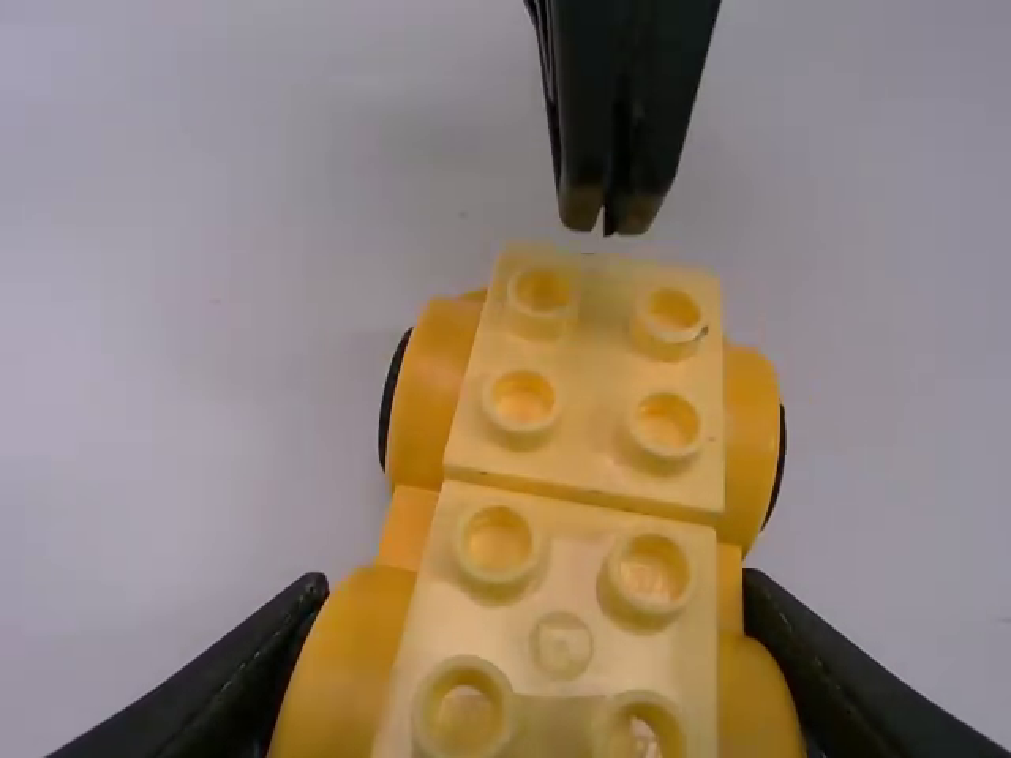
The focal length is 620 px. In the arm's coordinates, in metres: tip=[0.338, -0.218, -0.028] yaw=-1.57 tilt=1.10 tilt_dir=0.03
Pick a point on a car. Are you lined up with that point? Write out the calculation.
Car: pixel (586, 499)
Spot straight below the gripper: (522, 608)
Offset right in the image ≈ 0.010 m
Offset up in the image ≈ 0.003 m
Image right, in the arm's axes = (cos(yaw), sin(yaw)) = (cos(-1.57), sin(-1.57)) = (0.001, -1.000)
Image up, in the arm's axes = (-sin(yaw), cos(yaw)) = (1.000, 0.001)
Move = offset right × image right + offset up × image up = 0.010 × (0.001, -1.000) + 0.003 × (1.000, 0.001) = (0.003, -0.010) m
Goal = tip + move = (0.338, -0.218) + (0.003, -0.010) = (0.341, -0.228) m
Length of the move = √(0.003² + (-0.010)²) = 0.010 m
Lined up (within 0.02 m)? 0.010 < 0.02, so yes
